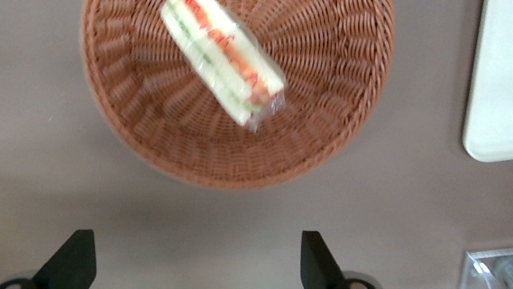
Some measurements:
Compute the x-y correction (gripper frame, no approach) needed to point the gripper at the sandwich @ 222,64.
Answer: 0.009 m right and 0.078 m up
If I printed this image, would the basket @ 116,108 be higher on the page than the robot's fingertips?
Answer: yes
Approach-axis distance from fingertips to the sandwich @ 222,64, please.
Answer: 0.135 m
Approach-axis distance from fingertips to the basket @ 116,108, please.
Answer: 0.200 m
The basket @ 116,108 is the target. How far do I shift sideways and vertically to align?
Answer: 0.099 m left and 0.034 m up
